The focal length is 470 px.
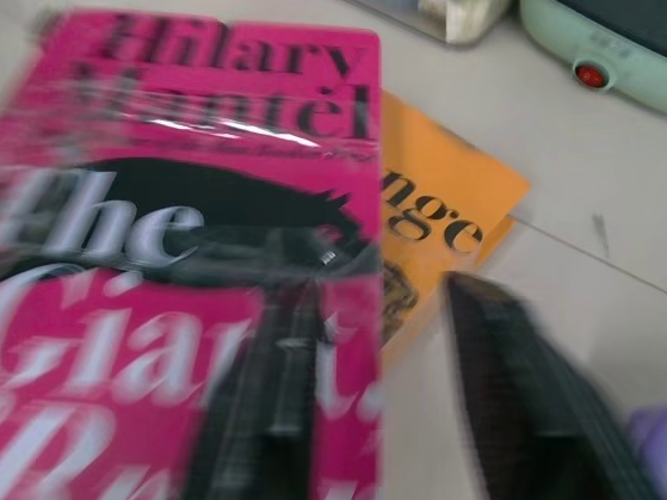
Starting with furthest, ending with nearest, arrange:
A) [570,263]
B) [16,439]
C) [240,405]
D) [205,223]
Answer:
[570,263], [205,223], [16,439], [240,405]

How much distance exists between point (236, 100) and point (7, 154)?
0.276ft

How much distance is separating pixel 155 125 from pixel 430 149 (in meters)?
0.134

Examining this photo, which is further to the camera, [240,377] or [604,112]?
[604,112]

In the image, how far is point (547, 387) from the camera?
0.067 meters

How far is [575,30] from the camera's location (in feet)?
0.977

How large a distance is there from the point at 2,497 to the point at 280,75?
168 mm

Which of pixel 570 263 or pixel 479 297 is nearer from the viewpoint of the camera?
pixel 479 297

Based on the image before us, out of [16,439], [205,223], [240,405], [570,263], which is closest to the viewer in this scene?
[240,405]

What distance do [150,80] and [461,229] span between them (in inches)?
5.86

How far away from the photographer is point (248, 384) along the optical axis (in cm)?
6.7

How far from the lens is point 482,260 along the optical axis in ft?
0.760

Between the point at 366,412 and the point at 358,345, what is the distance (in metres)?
0.018

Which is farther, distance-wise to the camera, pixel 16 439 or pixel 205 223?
pixel 205 223

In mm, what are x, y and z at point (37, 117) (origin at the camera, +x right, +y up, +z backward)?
(-112, 50, -175)

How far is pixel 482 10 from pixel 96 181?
26.5 centimetres

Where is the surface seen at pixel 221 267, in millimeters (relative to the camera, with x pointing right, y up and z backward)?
(-34, -5, -143)

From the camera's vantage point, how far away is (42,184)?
0.157 meters

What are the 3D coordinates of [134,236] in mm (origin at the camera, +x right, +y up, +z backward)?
(-63, 4, -147)

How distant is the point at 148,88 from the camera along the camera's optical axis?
188 millimetres

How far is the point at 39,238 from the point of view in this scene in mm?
145

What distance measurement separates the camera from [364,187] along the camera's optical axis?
16.7cm

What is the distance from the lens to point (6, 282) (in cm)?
13.6
